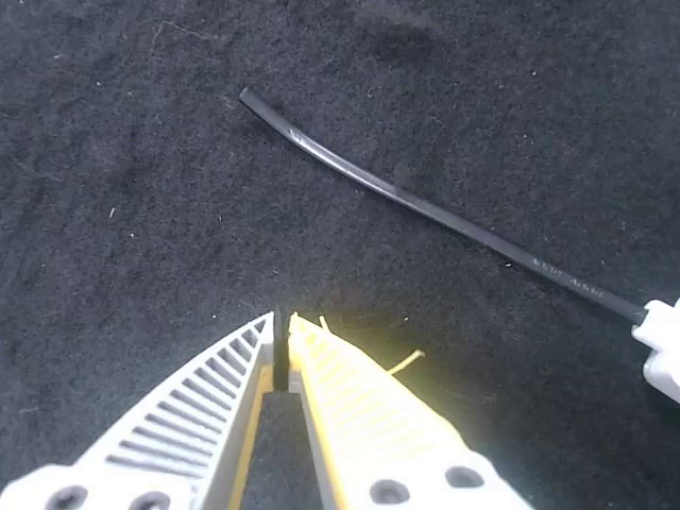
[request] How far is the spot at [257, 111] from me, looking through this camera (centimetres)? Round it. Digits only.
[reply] 15
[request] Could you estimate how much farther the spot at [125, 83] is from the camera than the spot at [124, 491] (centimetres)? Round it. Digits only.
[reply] 9
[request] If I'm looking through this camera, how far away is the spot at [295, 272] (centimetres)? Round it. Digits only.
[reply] 14
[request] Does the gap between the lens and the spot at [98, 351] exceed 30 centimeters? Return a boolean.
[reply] False
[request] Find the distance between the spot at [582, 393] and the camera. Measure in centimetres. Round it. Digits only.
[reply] 12
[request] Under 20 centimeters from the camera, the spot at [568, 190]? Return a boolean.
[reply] True
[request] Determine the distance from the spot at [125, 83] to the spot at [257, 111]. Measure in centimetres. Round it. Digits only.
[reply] 4
